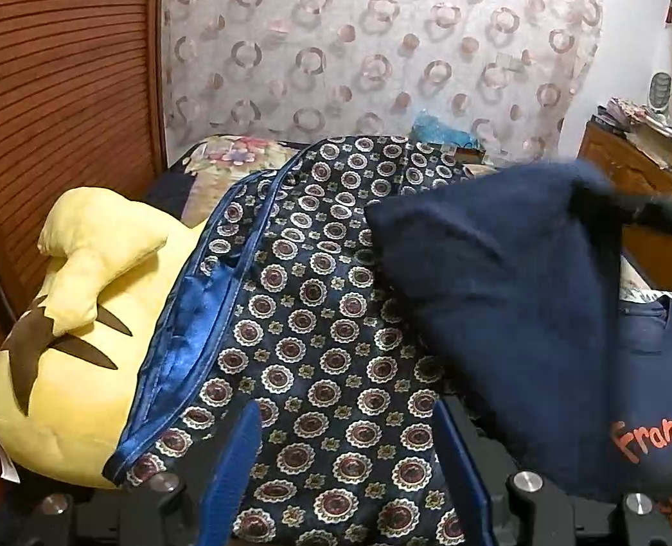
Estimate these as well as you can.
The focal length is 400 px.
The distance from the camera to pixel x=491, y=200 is 0.6 feet.
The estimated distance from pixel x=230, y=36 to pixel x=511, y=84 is 4.7 feet.
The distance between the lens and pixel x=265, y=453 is 0.5 feet.
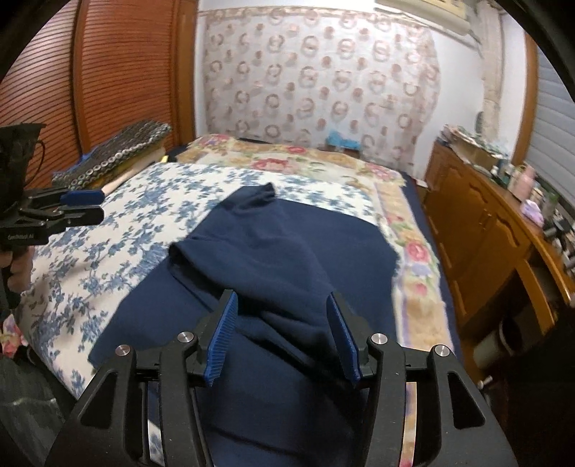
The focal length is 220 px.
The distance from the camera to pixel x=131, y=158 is 1.3 feet.
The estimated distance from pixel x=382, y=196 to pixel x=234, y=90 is 5.9 feet.
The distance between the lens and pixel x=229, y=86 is 5.9 feet.
